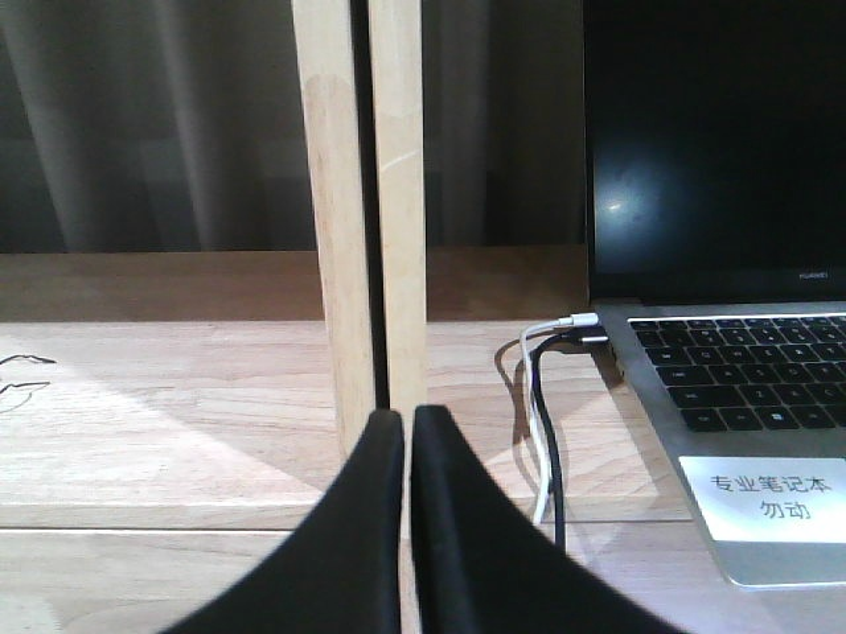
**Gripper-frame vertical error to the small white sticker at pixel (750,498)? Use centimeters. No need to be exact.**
13 down

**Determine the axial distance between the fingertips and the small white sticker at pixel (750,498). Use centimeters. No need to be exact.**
14

